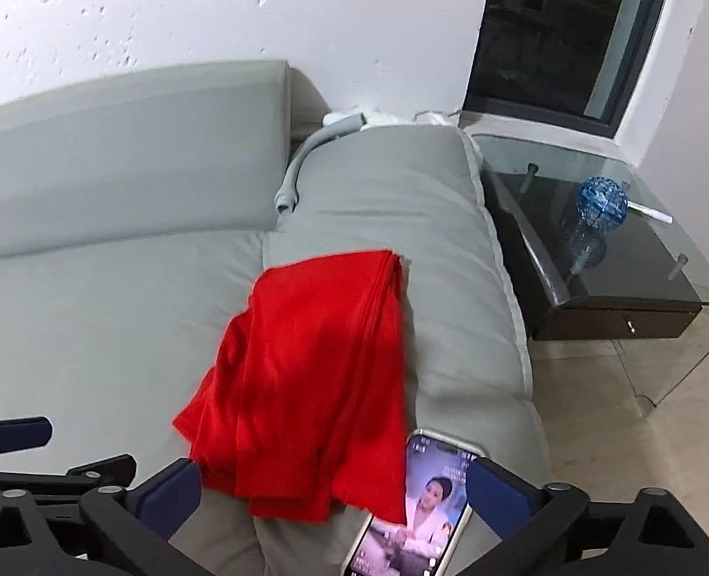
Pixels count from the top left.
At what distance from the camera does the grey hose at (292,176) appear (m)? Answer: Around 0.695 meters.
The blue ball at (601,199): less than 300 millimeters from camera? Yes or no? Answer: no
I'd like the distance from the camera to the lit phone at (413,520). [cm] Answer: I'd estimate 35.0 centimeters.
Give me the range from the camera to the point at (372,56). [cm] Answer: 72.8 centimeters, roughly.
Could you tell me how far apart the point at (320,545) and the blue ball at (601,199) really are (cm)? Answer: roughly 63.9 centimeters
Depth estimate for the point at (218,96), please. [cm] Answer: Roughly 62.7 centimeters from the viewpoint.
